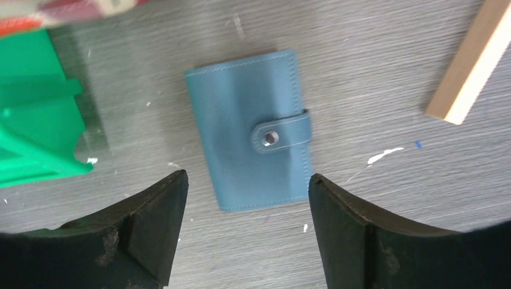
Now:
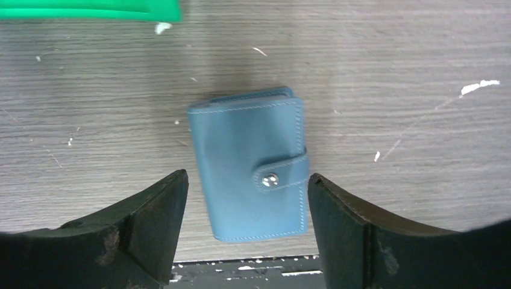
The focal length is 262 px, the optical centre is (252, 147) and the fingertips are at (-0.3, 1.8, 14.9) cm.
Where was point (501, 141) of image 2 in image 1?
[425, 196]
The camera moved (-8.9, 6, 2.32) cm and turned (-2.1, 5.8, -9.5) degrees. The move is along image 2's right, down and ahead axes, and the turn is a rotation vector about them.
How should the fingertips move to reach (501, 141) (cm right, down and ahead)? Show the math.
Match in image 1: (425, 196)
Lens distortion: small
Without the rotation = (425, 196) rotated by (2.1, -5.8, 9.5) degrees = (379, 208)
Parallax in x = 379 - 501 = -122 px
Pixels from centre = 379 - 252 = 127 px
Depth = (focal length * move right - pixels from centre * move ahead) / parallax = (262 * (-8.9) - 127 * 2.32) / (-122) = (-2331.8 - 294.64) / (-122) = -2626.44 / (-122) = 21.5 cm
Right of the camera ~ 20.7 cm
Down from the camera ~ -0.5 cm
Offset = (right, down, depth) - fingertips = (20.7, -0.5, 21.5) - (-0.3, 1.8, 14.9) = (21.0, -2.3, 6.6) cm
Between the fingers? no
